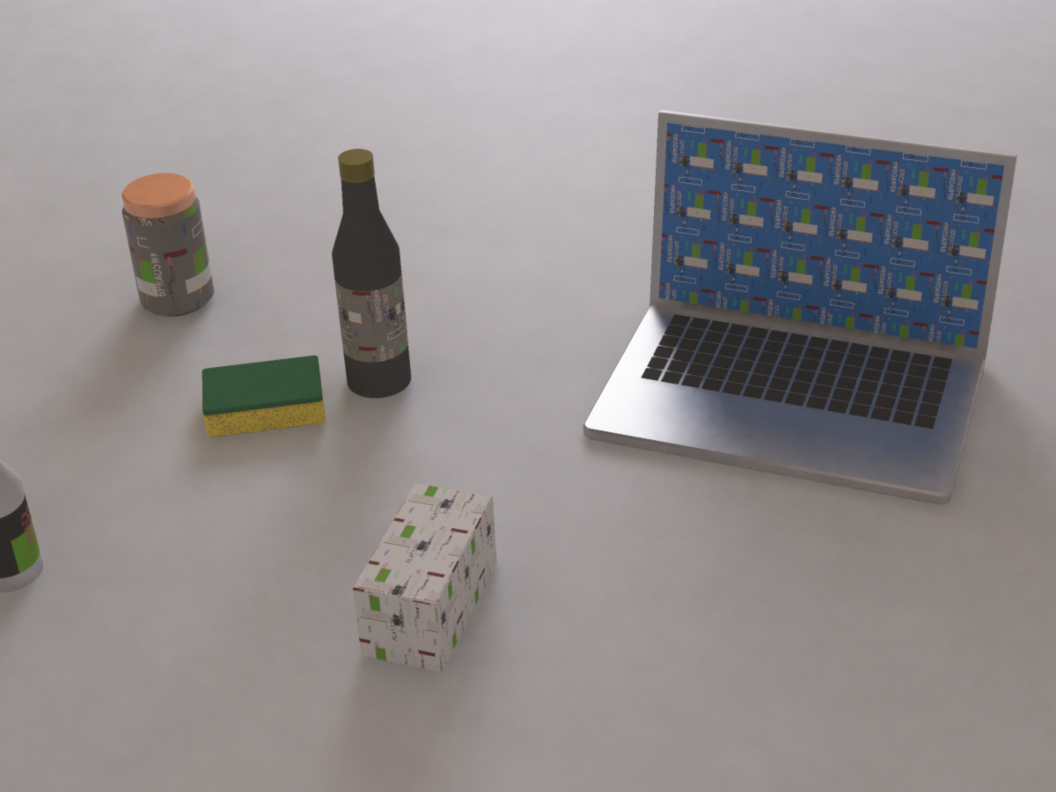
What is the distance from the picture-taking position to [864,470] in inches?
55.57

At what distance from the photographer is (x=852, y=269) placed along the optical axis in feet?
5.07

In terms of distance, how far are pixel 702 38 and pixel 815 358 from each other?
0.76m

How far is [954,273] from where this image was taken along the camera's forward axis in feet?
4.96

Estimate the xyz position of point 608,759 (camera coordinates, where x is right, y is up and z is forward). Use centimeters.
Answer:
(5.6, -25.4, 117.7)

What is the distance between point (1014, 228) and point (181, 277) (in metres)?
0.85

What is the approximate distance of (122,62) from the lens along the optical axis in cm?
217.8

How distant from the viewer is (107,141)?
1.99 metres

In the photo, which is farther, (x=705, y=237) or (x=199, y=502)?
(x=705, y=237)

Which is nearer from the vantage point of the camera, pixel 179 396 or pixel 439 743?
pixel 439 743

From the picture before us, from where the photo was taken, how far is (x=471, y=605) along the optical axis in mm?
1299

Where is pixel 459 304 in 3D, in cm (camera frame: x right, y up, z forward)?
(-6.8, 9.0, 166.9)

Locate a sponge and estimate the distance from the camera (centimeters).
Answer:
(262, 396), 149.9 centimeters

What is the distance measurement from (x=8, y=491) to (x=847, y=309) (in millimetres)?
761

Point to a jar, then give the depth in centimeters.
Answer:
(167,244), 161.7 centimeters

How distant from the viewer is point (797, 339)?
157.4 cm

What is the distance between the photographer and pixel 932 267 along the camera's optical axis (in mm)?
1517

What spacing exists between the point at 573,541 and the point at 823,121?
2.633 ft

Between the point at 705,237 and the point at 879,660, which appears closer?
the point at 879,660
